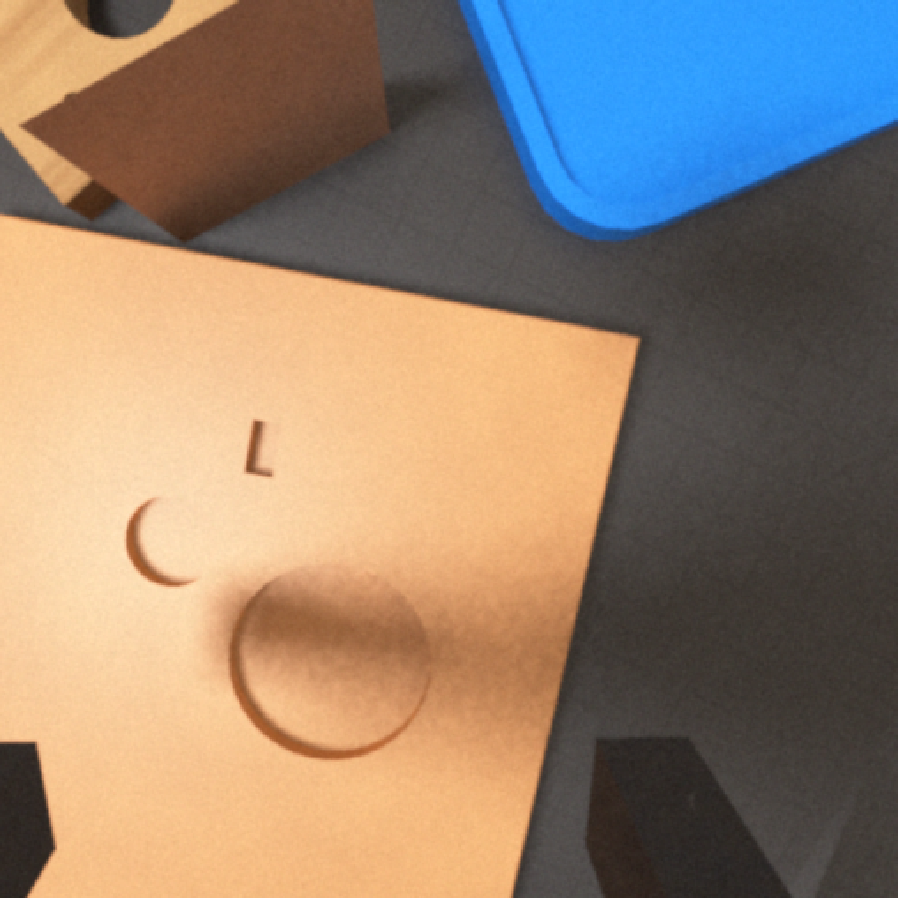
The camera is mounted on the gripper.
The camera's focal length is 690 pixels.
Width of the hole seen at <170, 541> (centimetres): 2.1
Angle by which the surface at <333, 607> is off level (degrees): 0
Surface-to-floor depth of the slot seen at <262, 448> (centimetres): 0.4
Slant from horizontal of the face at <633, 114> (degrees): 0
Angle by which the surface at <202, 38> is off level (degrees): 90
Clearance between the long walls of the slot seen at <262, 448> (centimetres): 0.6
